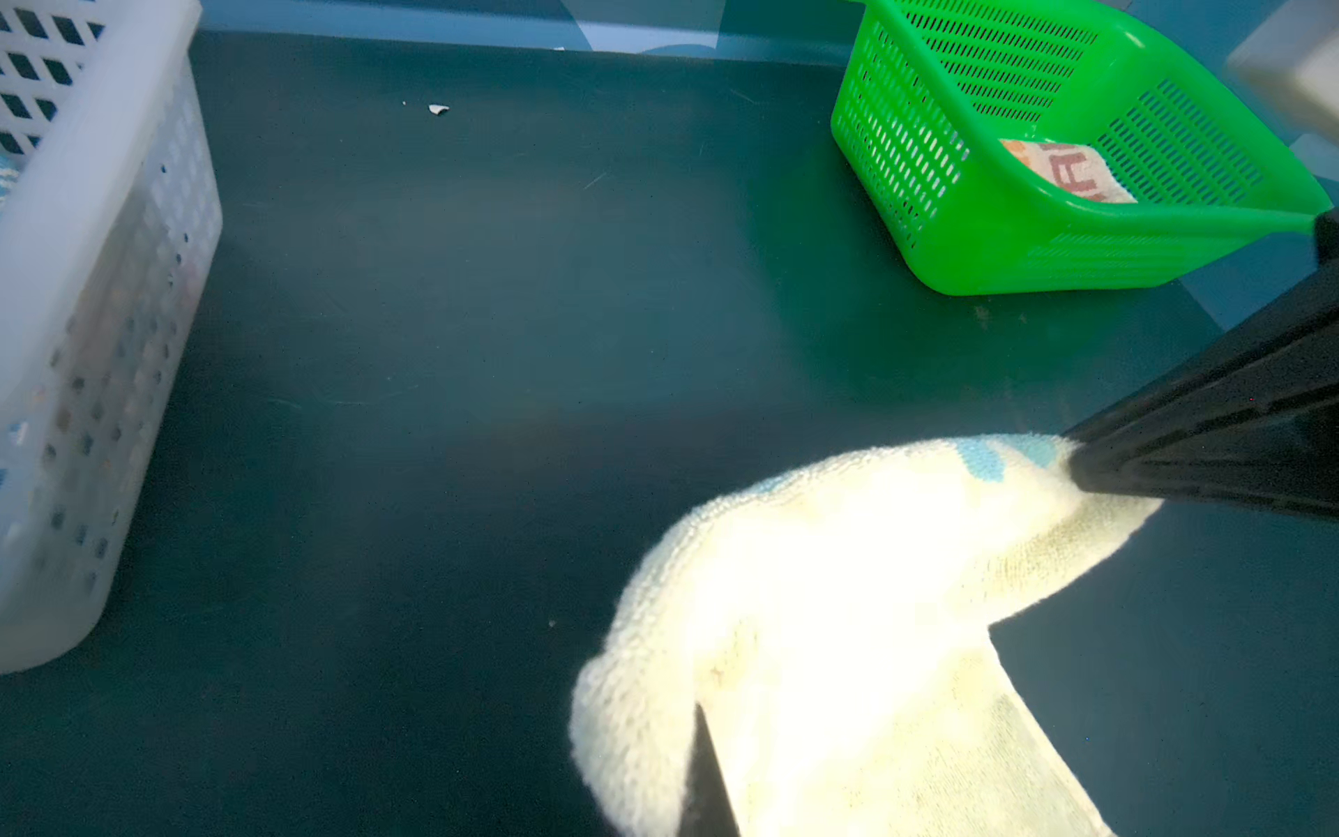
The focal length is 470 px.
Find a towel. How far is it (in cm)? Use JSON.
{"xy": [872, 692], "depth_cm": 16.5}
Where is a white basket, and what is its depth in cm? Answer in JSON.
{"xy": [109, 219], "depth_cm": 11.1}
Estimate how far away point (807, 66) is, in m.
0.437
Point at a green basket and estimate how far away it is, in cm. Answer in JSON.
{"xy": [1090, 77], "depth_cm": 44.6}
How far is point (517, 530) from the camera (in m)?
0.200
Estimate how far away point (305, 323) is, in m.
0.214
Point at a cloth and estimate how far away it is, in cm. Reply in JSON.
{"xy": [1067, 164], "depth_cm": 41.4}
